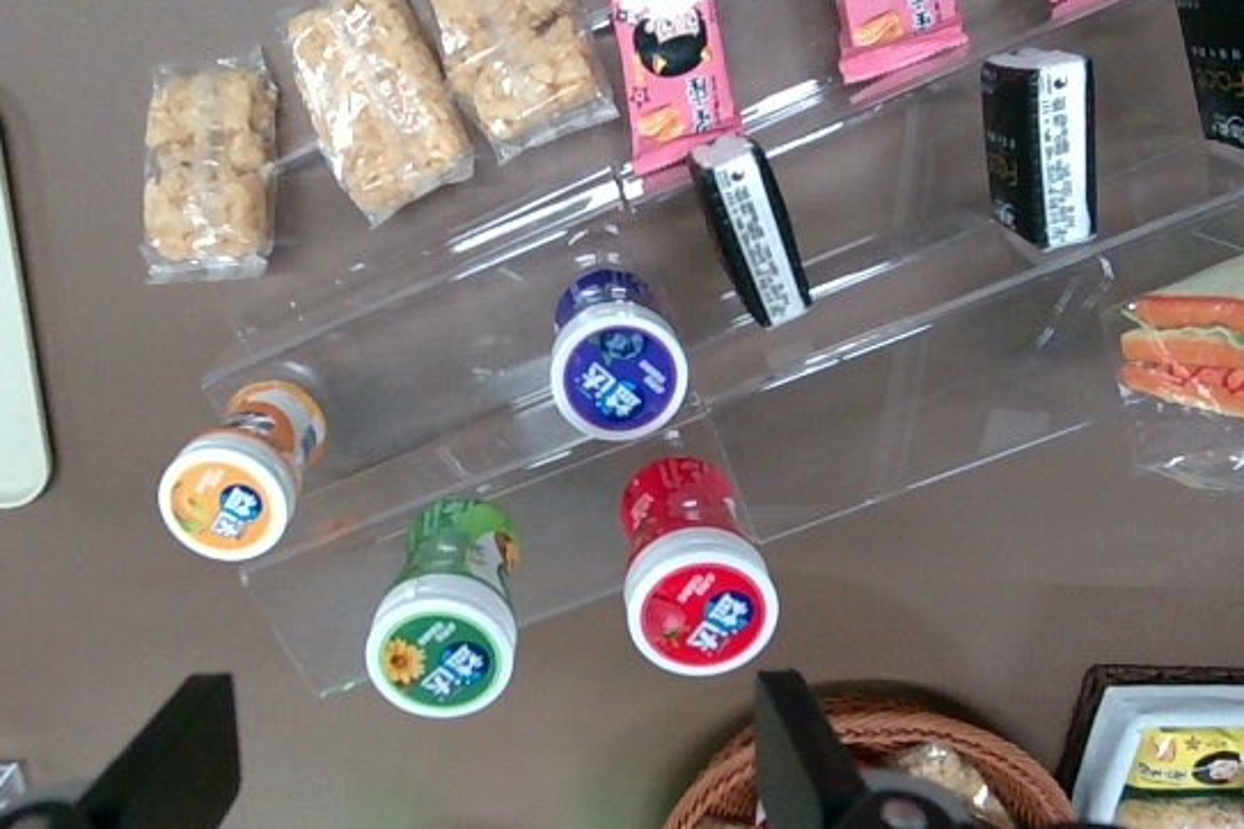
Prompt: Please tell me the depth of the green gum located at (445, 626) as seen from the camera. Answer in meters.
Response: 0.323 m

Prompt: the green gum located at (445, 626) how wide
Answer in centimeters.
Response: 5.1 cm

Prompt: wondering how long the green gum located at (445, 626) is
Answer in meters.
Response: 0.093 m

